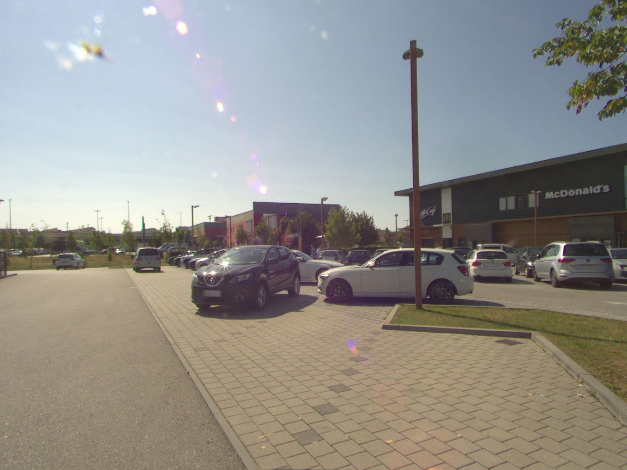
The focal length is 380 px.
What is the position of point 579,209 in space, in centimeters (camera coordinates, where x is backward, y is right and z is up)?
(-3680, 2480, 229)

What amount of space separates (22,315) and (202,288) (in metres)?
4.03

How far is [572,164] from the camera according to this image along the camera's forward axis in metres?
37.0

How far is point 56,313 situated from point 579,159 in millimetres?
40643

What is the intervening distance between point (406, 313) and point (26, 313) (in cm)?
874

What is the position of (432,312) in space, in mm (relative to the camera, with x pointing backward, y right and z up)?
(-8428, 2589, -1628)

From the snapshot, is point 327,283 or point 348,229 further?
point 348,229

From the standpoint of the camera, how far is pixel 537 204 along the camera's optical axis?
33.2 metres

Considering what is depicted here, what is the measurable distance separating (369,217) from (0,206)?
46580mm

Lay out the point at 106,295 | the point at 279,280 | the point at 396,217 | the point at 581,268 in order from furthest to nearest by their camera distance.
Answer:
the point at 396,217, the point at 581,268, the point at 106,295, the point at 279,280

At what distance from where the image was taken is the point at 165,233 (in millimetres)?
46294

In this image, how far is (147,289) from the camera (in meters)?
15.1

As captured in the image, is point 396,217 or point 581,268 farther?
point 396,217

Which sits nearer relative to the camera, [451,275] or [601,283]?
[451,275]

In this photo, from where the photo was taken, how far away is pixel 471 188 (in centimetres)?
4778

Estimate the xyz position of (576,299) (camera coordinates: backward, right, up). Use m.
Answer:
(-10.96, 7.33, -1.75)

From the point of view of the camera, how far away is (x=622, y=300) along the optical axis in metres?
10.8

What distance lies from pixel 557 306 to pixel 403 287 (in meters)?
3.81

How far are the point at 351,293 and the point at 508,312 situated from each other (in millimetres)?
3948

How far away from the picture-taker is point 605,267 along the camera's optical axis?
1357cm

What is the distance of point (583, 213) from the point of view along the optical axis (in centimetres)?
3662

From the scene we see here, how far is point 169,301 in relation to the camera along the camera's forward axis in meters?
11.4

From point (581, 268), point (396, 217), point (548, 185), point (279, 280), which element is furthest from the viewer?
point (396, 217)
